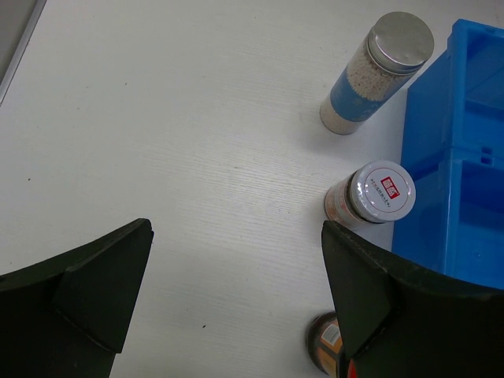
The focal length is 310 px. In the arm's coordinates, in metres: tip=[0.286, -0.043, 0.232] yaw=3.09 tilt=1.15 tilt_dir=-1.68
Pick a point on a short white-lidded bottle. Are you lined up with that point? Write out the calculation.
Short white-lidded bottle: at (376, 194)
Where the gripper would land, going straight down: (219, 254)
Gap right in the picture ≈ 0.146 m
Gap up in the picture ≈ 0.051 m
Picture right, in the arm's axes = (cos(yaw), sin(yaw)) = (cos(3.09), sin(3.09)) = (-0.999, 0.052)
Picture up, in the arm's axes = (-sin(yaw), cos(yaw)) = (-0.052, -0.999)
Move = gap right × picture right + gap up × picture up = 0.146 × (-0.999, 0.052) + 0.051 × (-0.052, -0.999) = (-0.149, -0.043) m
Goal = tip + move = (0.286, -0.043) + (-0.149, -0.043) = (0.137, -0.086) m
Distance to move = √((-0.149)² + (-0.043)²) = 0.155 m
Lined up (within 0.02 m)? 0.155 ≥ 0.02, so no
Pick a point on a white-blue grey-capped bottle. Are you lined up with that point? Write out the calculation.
White-blue grey-capped bottle: at (398, 46)
Where the gripper would land, going straight down: (219, 254)
Gap right in the picture ≈ 0.146 m
Gap up in the picture ≈ 0.170 m
Picture right, in the arm's axes = (cos(yaw), sin(yaw)) = (cos(3.09), sin(3.09)) = (-0.999, 0.052)
Picture up, in the arm's axes = (-sin(yaw), cos(yaw)) = (-0.052, -0.999)
Move = gap right × picture right + gap up × picture up = 0.146 × (-0.999, 0.052) + 0.170 × (-0.052, -0.999) = (-0.155, -0.162) m
Goal = tip + move = (0.286, -0.043) + (-0.155, -0.162) = (0.131, -0.205) m
Distance to move = √((-0.155)² + (-0.162)²) = 0.224 m
Lined up (within 0.02 m)? 0.224 ≥ 0.02, so no
